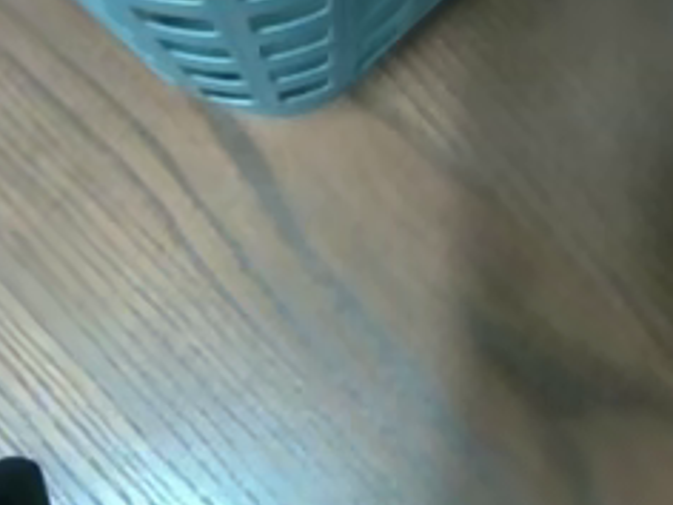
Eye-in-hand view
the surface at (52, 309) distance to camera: 34.9 centimeters
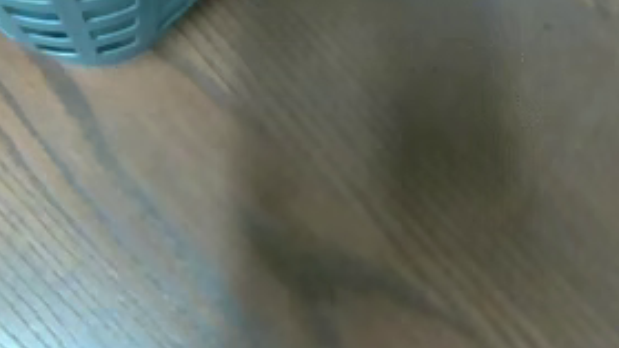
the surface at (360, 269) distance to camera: 34.6 centimeters
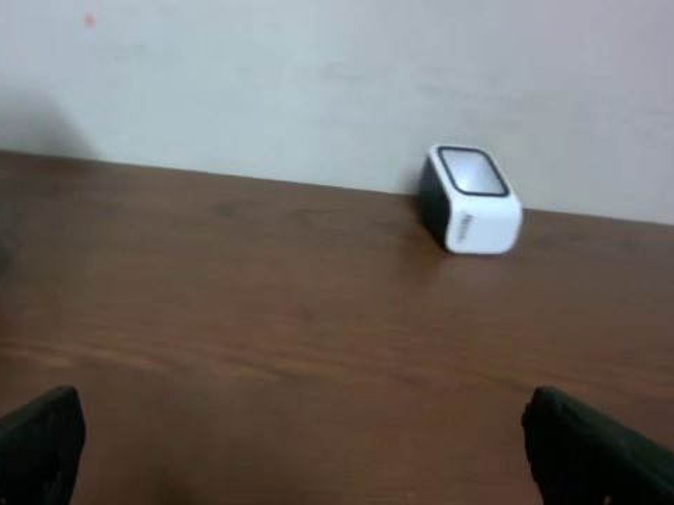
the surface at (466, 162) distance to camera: 54.0 centimeters
